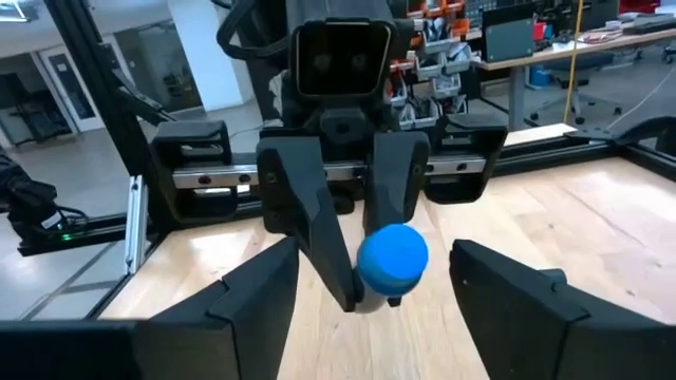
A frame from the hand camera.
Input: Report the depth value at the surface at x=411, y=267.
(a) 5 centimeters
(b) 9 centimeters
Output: (b) 9 centimeters
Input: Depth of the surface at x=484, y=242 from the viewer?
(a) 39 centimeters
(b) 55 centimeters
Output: (a) 39 centimeters
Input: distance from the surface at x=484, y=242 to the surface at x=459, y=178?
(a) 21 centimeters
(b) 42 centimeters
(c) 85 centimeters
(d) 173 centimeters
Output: (a) 21 centimeters
